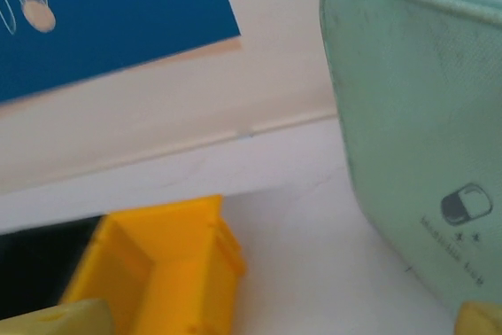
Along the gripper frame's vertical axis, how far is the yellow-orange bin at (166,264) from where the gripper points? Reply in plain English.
The TCP, moving up or down in gripper coordinates to center on the yellow-orange bin at (166,264), needs to go 162 mm down.
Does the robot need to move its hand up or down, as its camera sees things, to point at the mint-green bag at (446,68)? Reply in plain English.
Seen from the hand camera, aiming at the mint-green bag calls for a shift up.
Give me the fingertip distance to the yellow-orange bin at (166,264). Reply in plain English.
Straight-line range from the fingertips to the yellow-orange bin: 304 mm.
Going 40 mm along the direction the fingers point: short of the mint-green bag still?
Yes
